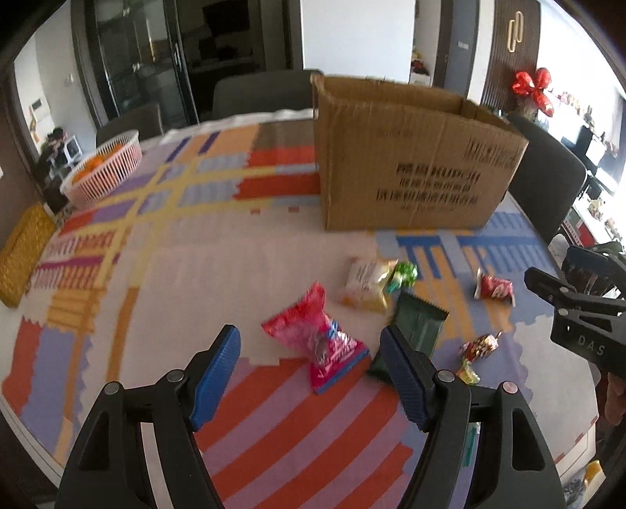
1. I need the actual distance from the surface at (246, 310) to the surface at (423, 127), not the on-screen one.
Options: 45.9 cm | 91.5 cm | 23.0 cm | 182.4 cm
23.0 cm
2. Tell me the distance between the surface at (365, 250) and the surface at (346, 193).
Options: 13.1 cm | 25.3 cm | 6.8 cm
6.8 cm
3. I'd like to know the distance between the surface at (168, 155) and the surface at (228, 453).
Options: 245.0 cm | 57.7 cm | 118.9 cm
57.7 cm
